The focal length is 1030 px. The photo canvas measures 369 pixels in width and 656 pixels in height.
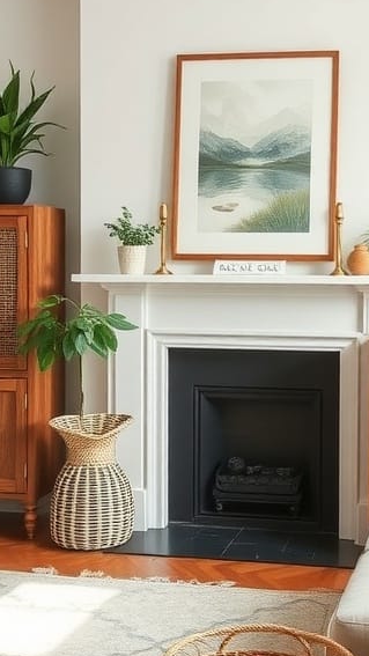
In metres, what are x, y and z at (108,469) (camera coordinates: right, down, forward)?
(-0.34, 0.64, 4.69)

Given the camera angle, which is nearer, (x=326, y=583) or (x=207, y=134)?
(x=326, y=583)

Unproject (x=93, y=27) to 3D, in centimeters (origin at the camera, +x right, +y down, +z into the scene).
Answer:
(-43, -143, 495)

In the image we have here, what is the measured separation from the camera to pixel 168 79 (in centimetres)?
488

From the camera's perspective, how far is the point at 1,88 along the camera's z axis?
5362mm

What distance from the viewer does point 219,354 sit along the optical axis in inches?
193

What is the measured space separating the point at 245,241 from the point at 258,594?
164 cm

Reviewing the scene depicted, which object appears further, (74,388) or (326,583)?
(74,388)

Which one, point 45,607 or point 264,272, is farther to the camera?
point 264,272

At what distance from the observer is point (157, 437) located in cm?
493

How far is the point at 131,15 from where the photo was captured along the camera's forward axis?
16.1 feet

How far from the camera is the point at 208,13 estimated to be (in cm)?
481

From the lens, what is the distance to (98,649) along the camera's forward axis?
11.1 feet

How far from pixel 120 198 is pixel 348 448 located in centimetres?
159

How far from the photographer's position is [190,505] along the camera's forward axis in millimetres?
4964

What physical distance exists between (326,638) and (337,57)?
2.98 meters

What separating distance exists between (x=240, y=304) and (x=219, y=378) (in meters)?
0.38

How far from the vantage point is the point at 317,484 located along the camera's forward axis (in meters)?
4.85

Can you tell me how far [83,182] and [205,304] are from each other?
2.76 feet

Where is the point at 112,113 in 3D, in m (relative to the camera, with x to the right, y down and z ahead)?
(-0.34, -1.02, 4.94)

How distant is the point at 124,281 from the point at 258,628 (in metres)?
2.50
